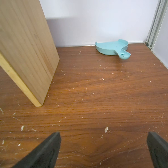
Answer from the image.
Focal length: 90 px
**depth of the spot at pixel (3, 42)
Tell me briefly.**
The camera is 15.6 cm from the spot at pixel (3, 42).

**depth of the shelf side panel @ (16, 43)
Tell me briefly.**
The camera is 17.9 cm from the shelf side panel @ (16, 43).

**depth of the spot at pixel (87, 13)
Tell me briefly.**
The camera is 39.8 cm from the spot at pixel (87, 13).

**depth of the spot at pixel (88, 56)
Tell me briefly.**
The camera is 39.2 cm from the spot at pixel (88, 56).

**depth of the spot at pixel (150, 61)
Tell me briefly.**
The camera is 32.0 cm from the spot at pixel (150, 61).

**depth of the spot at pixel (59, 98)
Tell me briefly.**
The camera is 25.1 cm from the spot at pixel (59, 98).

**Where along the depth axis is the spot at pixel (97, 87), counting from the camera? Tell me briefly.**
About 26.0 cm.

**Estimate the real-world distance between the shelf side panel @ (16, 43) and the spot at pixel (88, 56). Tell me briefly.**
Roughly 25.6 cm in a straight line.

